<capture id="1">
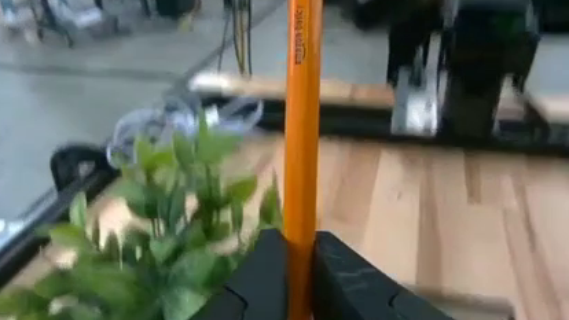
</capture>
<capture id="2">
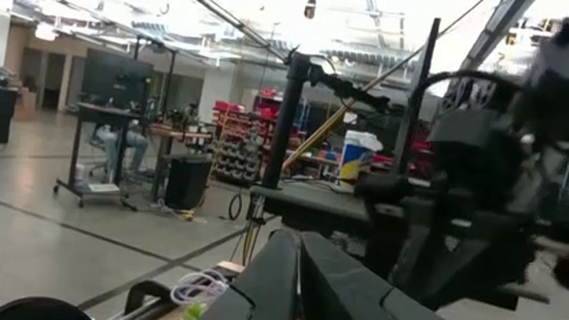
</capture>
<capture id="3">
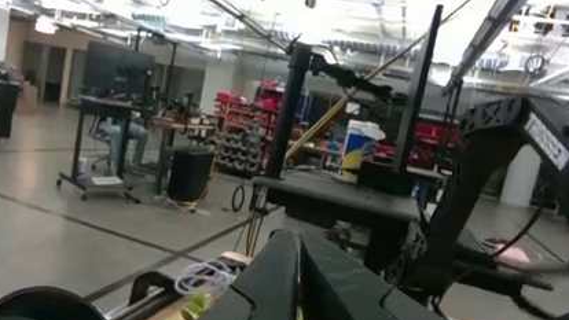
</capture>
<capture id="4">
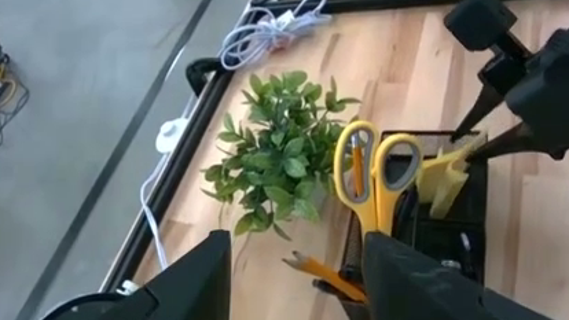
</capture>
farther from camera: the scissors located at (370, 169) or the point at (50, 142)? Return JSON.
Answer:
{"answer": "point at (50, 142)"}
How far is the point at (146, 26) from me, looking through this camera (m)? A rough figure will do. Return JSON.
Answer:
{"answer_m": 2.67}
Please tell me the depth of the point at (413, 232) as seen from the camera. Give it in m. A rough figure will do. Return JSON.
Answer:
{"answer_m": 0.38}
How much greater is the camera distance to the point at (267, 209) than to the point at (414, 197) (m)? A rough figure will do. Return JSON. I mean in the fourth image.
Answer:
{"answer_m": 0.07}
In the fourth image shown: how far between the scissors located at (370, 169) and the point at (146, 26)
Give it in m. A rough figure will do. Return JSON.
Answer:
{"answer_m": 2.61}
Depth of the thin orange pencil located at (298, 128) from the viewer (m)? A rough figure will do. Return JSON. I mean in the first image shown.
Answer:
{"answer_m": 0.10}
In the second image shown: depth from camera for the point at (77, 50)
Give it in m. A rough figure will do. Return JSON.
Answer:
{"answer_m": 5.10}
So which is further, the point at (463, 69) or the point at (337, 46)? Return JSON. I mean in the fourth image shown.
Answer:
{"answer": "point at (337, 46)"}
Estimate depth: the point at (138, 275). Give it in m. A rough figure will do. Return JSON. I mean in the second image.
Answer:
{"answer_m": 2.46}
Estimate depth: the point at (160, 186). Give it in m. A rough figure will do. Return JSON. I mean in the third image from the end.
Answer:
{"answer_m": 3.91}
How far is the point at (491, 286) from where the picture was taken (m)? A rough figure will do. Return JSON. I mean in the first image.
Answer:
{"answer_m": 0.34}
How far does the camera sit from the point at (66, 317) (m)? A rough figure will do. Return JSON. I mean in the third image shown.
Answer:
{"answer_m": 0.29}
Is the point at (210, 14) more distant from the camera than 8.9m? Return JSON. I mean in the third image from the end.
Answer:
{"answer": false}
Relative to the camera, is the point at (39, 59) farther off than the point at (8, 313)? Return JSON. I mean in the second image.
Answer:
{"answer": true}
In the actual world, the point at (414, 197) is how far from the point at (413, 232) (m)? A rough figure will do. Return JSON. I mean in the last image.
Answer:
{"answer_m": 0.03}
